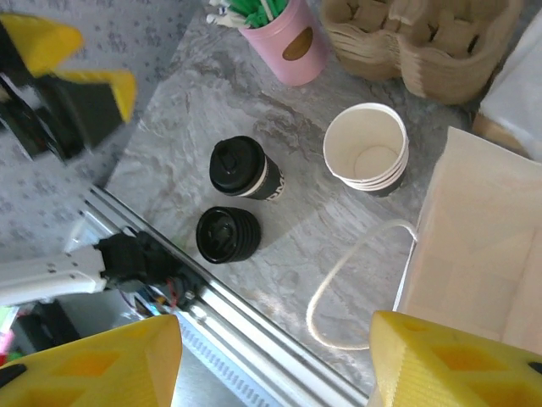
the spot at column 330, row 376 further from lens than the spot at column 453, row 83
Yes
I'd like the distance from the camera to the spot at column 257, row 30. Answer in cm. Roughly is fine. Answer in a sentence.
The depth is 45 cm.
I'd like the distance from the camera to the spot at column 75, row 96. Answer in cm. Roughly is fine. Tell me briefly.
Looks like 23 cm.
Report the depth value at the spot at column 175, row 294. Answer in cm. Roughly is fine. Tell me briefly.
Somewhere near 61 cm.
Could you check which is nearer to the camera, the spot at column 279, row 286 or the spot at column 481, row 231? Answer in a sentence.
The spot at column 481, row 231 is closest.
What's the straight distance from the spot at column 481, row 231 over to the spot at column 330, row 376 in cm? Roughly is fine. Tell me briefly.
Close to 29 cm.
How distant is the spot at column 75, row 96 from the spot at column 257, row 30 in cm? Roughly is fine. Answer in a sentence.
The distance is about 30 cm.
